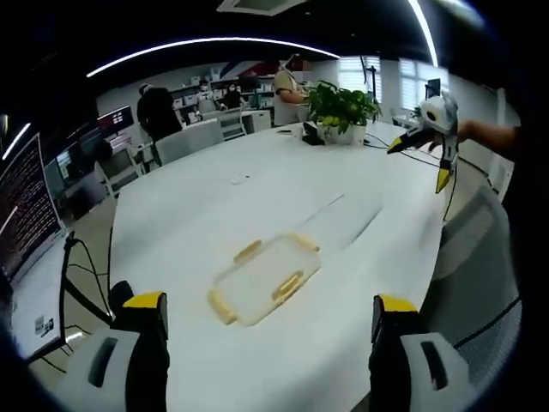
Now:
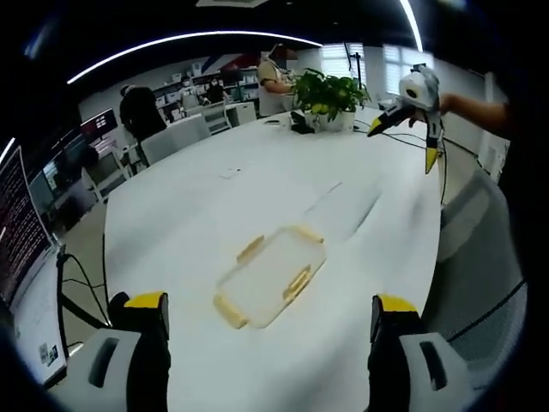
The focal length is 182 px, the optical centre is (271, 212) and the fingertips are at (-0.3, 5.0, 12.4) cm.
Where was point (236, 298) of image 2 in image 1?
[230, 296]
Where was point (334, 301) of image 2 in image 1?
[323, 307]
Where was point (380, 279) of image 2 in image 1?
[373, 289]
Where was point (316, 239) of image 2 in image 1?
[312, 248]
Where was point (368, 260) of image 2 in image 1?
[362, 270]
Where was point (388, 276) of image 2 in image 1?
[381, 287]
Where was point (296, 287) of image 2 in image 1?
[286, 290]
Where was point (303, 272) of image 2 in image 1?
[294, 276]
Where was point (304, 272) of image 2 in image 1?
[295, 276]
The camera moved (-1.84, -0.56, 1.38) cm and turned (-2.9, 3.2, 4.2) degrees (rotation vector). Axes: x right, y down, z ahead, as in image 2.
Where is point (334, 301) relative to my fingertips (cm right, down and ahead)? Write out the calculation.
Match in image 1: (323, 307)
Lens distortion: significant, but it mostly cancels in the depth
With the camera's turn undone = (323, 307) rotated by (2.9, -3.2, -4.2) degrees = (317, 291)
Disparity in x = 317 - 334 = -17 px
Pixels from centre = 317 - 271 = 46 px
Depth = (focal length * move right - pixels from centre * move ahead) / disparity = (182 * (-1.84) - 46 * 1.38) / (-17) = (-334.88 - 63.48) / (-17) = -398.36 / (-17) = 23.4 cm
Right of the camera ≈ 9.2 cm
Down from the camera ≈ 13.1 cm
Offset = (right, down, depth) - fingertips = (9.2, 13.1, 23.4) - (-0.3, 5.0, 12.4) = (9.5, 8.1, 11.0) cm
Between the fingers? no
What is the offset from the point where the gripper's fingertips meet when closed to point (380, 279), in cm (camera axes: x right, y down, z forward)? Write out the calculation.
Match in image 1: (373, 289)
Lens distortion: too large to triangulate
Estimated depth ≈ 23.5 cm
Right of the camera ≈ 17.1 cm
Down from the camera ≈ 10.5 cm
Offset = (right, down, depth) - fingertips = (17.1, 10.5, 23.5) - (-0.3, 5.0, 12.4) = (17.4, 5.5, 11.1) cm
Between the fingers? no
